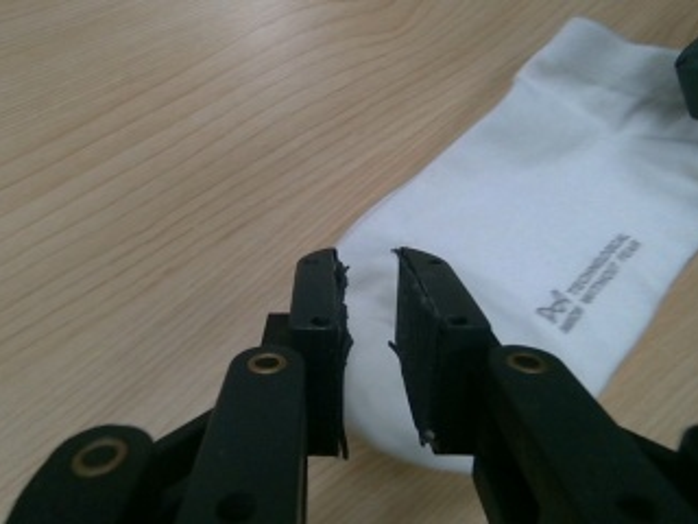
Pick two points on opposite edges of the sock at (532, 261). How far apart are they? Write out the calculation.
True size: about 8.6 cm
Endpoints: (435, 161), (624, 355)
Apparent size = sqrt((624 - 435)^2 + (355 - 161)^2) = 271 px
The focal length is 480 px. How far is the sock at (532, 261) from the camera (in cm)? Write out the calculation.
Depth = focal length * true size / apparent size = 480 * 8.6 / 271 = 15.2 cm
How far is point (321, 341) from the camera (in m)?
0.075
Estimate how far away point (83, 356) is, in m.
0.139
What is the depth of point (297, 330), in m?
0.076
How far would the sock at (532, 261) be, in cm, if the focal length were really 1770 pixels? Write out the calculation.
Depth = focal length * true size / apparent size = 1770 * 8.6 / 271 = 56.2 cm
